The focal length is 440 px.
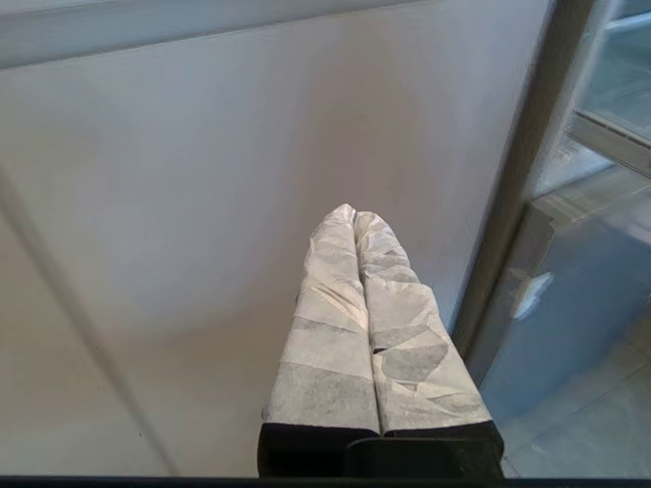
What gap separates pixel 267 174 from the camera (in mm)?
361

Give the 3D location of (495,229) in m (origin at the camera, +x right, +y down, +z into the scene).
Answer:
(0.217, -0.018, 0.569)

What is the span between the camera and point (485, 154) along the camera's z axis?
46.8cm

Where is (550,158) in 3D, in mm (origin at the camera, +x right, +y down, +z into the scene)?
(265, -100, 525)

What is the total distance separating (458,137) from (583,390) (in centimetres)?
107.4

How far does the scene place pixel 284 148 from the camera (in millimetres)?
353

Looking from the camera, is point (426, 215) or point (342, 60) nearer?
point (342, 60)

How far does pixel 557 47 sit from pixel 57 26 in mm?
407

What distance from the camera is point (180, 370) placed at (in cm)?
47.8

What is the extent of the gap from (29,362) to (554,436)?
1.179m

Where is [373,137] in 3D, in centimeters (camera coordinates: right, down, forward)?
(4.1, -9.2, 38.5)

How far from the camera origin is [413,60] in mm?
353

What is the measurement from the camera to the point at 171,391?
0.496m

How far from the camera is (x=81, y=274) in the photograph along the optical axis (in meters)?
0.352

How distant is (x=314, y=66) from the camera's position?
0.320m

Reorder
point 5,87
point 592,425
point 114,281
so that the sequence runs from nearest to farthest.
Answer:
1. point 5,87
2. point 114,281
3. point 592,425

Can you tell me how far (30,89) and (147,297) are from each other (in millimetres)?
195

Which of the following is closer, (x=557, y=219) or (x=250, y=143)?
(x=250, y=143)

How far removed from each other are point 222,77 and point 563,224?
0.462m

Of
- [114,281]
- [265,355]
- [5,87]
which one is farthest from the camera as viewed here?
[265,355]

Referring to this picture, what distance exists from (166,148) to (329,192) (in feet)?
0.488

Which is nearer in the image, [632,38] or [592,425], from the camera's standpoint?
[632,38]

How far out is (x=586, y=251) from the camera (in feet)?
2.052
